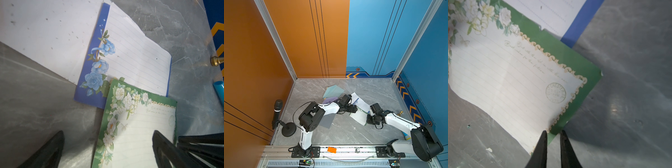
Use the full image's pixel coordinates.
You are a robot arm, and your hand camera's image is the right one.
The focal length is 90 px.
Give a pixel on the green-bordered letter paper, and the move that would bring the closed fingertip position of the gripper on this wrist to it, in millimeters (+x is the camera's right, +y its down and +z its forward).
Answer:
(509, 79), offset (-51, -53, 6)

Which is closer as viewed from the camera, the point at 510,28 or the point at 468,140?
the point at 510,28

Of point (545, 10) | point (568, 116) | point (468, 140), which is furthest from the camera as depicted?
point (468, 140)

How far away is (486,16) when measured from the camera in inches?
3.53

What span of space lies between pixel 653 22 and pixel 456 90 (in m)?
0.229

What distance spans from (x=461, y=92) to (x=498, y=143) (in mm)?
88

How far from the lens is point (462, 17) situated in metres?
0.096

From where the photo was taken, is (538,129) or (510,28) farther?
(538,129)

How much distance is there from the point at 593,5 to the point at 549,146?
135 millimetres

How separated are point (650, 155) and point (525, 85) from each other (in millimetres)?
128

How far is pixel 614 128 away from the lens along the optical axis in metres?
0.089

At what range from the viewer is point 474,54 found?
4.13 inches

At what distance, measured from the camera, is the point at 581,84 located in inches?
3.38

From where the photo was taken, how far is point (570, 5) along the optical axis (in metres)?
0.072

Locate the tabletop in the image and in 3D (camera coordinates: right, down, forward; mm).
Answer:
(640,73), at (59, -8, 74)

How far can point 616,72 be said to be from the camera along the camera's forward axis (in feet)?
0.253

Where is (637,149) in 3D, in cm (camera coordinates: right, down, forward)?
(6.8, 5.4, 8.9)

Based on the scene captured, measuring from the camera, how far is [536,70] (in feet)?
0.301

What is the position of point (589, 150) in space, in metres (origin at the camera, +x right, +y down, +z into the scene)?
(0.031, 0.064, 0.101)
